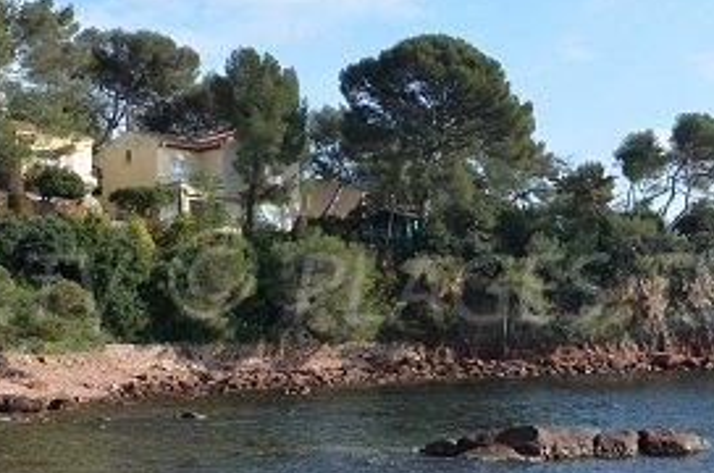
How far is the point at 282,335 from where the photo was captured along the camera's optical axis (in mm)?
62446

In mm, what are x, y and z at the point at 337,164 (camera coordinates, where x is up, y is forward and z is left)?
(4900, 76370, 1397)

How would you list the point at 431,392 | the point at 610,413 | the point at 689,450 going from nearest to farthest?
the point at 689,450 < the point at 610,413 < the point at 431,392

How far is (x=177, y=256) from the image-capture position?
60.9m

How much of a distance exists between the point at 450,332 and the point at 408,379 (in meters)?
9.37

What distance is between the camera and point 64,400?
1734 inches

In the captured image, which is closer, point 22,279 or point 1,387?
point 1,387

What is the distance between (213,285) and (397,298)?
15.4 meters

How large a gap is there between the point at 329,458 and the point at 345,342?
113ft

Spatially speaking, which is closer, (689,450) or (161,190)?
(689,450)

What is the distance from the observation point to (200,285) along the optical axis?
194 ft

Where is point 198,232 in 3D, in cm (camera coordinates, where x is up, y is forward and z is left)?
(22, 6445, 934)

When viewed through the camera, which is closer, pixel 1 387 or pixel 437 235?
pixel 1 387

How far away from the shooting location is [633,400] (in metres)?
50.4

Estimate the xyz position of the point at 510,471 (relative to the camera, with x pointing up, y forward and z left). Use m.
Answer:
(-6.13, 28.54, -4.00)

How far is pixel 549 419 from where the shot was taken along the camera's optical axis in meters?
42.1

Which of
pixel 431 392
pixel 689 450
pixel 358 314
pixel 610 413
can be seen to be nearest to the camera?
pixel 689 450

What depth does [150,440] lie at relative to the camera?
33.8m

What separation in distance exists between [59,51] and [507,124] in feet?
97.5

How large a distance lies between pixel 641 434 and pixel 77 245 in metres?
34.9

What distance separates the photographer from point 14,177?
2596 inches

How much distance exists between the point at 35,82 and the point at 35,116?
6.89 feet

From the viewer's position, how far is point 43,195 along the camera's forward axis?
222ft
